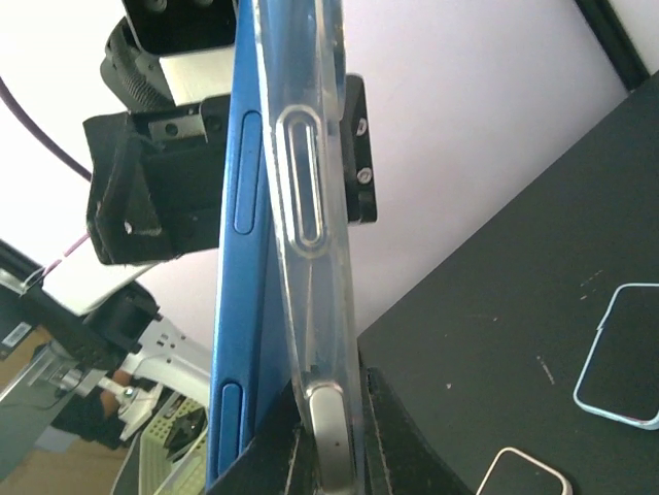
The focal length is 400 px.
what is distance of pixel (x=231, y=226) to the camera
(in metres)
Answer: 0.071 m
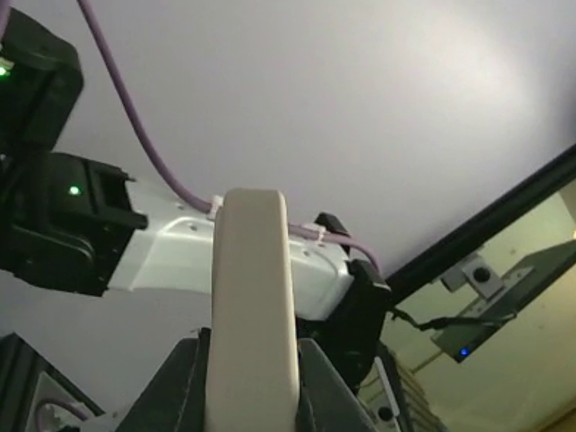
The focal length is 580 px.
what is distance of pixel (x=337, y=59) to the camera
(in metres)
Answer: 0.729 m
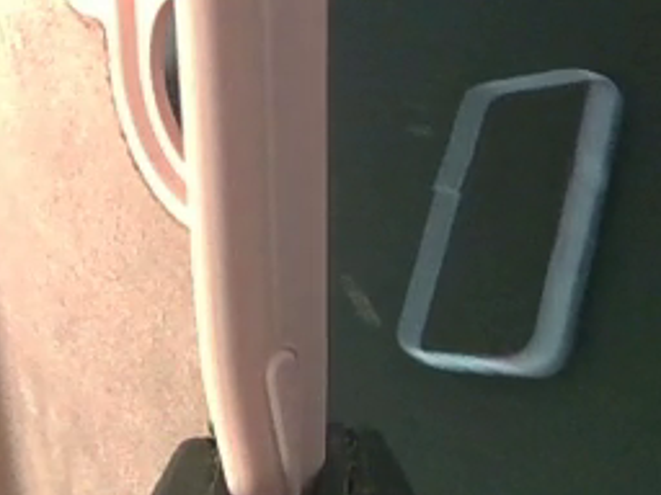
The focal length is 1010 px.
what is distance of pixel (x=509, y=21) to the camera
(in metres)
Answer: 0.560 m
